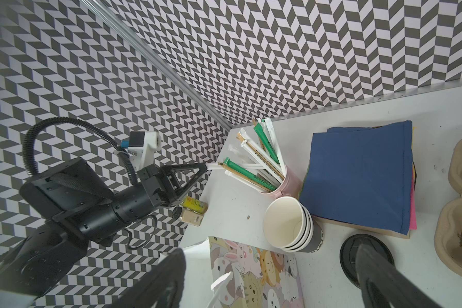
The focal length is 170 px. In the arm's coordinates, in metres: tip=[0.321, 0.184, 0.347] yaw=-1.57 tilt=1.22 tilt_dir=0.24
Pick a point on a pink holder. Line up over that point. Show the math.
Pink holder: at (289, 189)
Where the gripper would land: (360, 294)
Offset right in the image ≈ -0.077 m
Offset up in the image ≈ 0.187 m
Image right, in the arm's axes = (cos(yaw), sin(yaw)) = (cos(-1.57), sin(-1.57)) = (0.001, -1.000)
Image up, in the arm's axes = (-sin(yaw), cos(yaw)) = (1.000, 0.001)
Move = offset right · image right + offset up · image up = -0.077 · (0.001, -1.000) + 0.187 · (1.000, 0.001) = (0.187, 0.077) m
Target = tip + move = (0.321, 0.184) + (0.187, 0.077) = (0.508, 0.261) m
Distance to move = √(0.187² + 0.077²) = 0.202 m
Lined up before the move (within 0.02 m)? 0.202 ≥ 0.02, so no
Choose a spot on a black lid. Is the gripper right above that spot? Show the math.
Black lid: at (358, 239)
Where the gripper would land: (360, 294)
Offset right in the image ≈ 0.028 m
Offset up in the image ≈ 0.075 m
Image right, in the arm's axes = (cos(yaw), sin(yaw)) = (cos(-1.57), sin(-1.57)) = (0.001, -1.000)
Image up, in the arm's axes = (-sin(yaw), cos(yaw)) = (1.000, 0.001)
Move = offset right · image right + offset up · image up = 0.028 · (0.001, -1.000) + 0.075 · (1.000, 0.001) = (0.075, -0.028) m
Target = tip + move = (0.321, 0.184) + (0.075, -0.028) = (0.396, 0.156) m
Distance to move = √(0.075² + (-0.028)²) = 0.080 m
Lined up (within 0.02 m)? 0.080 ≥ 0.02, so no
